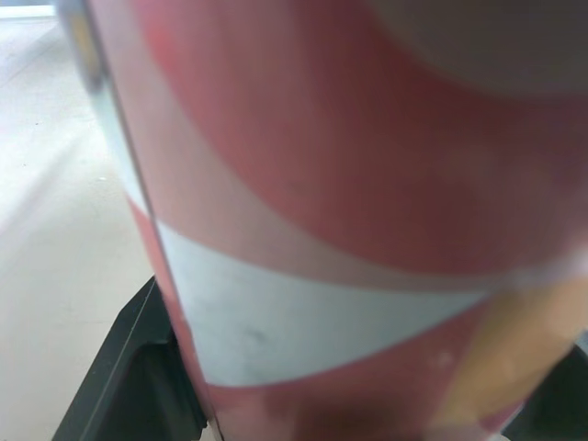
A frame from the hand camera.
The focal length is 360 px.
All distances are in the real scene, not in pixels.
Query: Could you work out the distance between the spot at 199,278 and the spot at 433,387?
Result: 4.4 cm
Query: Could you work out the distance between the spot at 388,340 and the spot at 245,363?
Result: 2.5 cm
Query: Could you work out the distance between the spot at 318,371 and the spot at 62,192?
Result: 15.8 cm
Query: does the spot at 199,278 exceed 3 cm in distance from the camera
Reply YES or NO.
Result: YES
